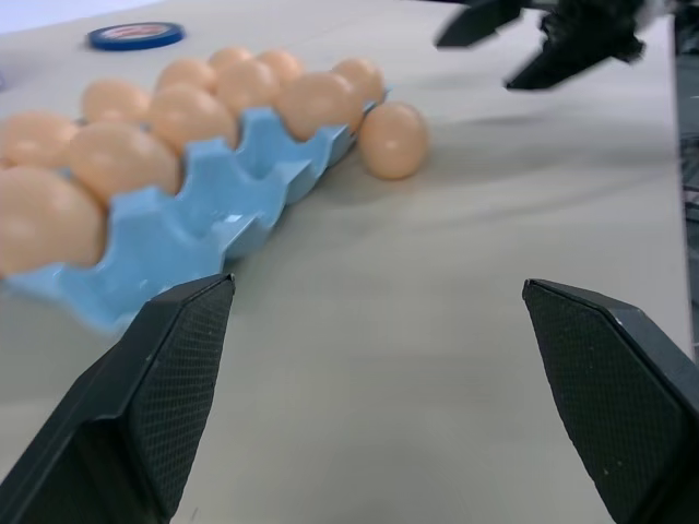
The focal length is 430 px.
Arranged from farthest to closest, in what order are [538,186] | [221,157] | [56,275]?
1. [538,186]
2. [221,157]
3. [56,275]

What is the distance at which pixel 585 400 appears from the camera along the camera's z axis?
0.077 meters

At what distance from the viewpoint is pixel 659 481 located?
0.198 ft

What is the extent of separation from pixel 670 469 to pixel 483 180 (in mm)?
223

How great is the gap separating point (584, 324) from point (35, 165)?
0.680 ft

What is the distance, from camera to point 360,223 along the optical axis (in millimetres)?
233

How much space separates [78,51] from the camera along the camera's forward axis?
20.92 inches

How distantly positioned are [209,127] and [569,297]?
0.188 meters

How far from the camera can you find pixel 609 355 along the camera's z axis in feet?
0.233

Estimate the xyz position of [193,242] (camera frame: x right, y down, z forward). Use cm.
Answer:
(-6.2, -0.8, 17.3)

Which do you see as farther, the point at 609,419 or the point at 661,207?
the point at 661,207

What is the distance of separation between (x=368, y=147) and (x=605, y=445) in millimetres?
209

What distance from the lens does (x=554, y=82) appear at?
0.288 meters

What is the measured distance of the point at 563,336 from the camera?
0.086m

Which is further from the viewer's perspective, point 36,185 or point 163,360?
point 36,185

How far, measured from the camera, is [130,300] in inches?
6.51

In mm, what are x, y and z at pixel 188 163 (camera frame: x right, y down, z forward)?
(-73, -46, 194)

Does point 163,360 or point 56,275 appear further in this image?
point 56,275

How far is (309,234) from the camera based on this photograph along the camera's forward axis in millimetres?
226

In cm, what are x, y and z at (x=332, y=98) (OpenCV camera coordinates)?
(-0.9, -9.4, 24.5)

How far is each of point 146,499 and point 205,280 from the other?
4.5 cm

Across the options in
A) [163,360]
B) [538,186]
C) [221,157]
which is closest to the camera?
[163,360]

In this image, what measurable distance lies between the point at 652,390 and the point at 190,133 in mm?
208
